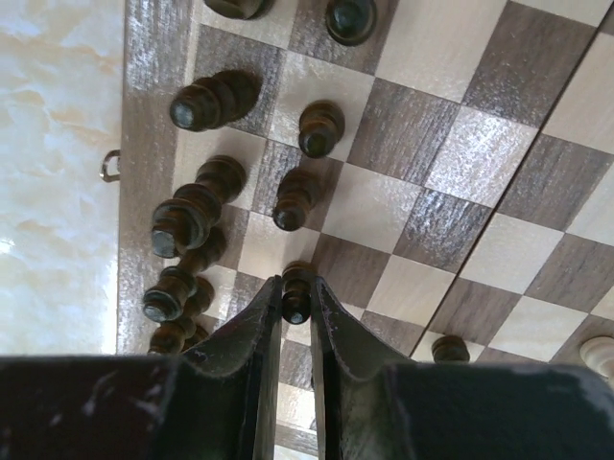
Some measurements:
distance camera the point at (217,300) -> Approximately 17.6 centimeters.
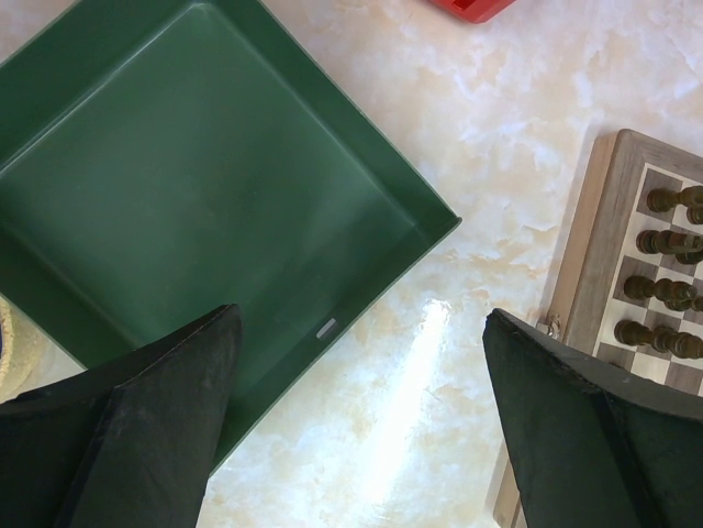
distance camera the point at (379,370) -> Approximately 28.6 centimeters.
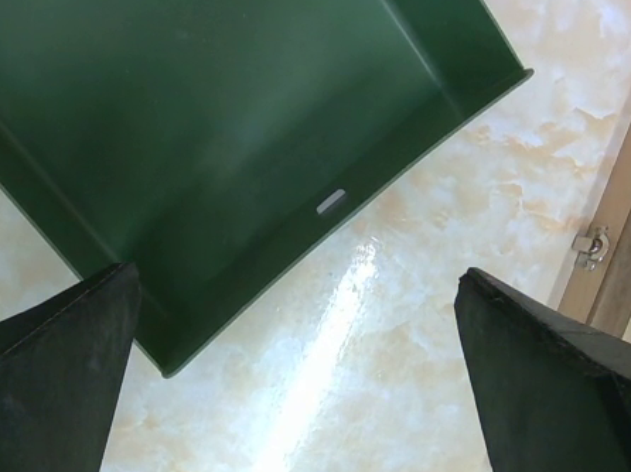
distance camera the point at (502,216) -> Approximately 29.8 centimeters.
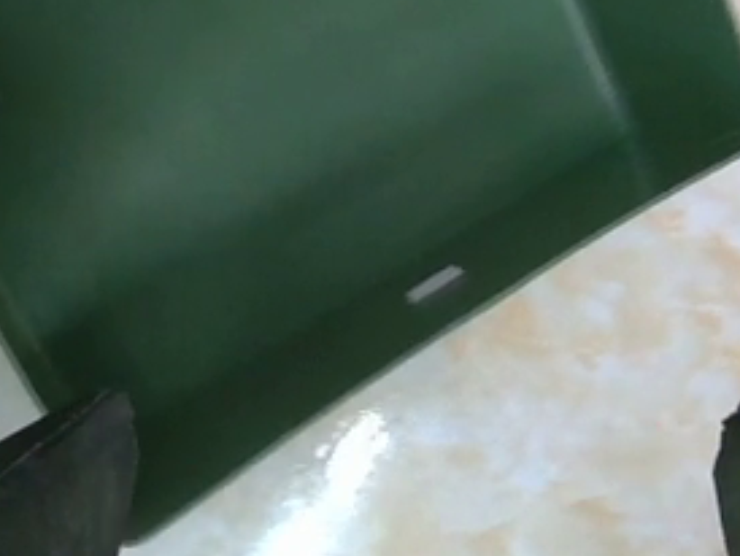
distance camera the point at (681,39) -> Approximately 27.3 centimeters.
